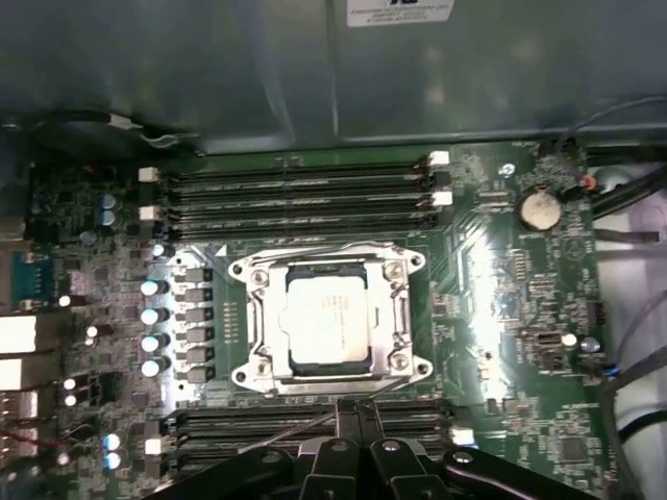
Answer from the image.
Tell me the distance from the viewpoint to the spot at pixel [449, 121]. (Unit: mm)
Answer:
199
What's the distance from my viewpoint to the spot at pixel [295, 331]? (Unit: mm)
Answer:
209
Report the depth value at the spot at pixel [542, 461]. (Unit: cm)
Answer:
20.8
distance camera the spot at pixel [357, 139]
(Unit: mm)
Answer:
215
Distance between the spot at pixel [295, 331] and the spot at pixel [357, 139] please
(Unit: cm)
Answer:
10.5
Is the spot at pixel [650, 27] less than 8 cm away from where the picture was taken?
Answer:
No
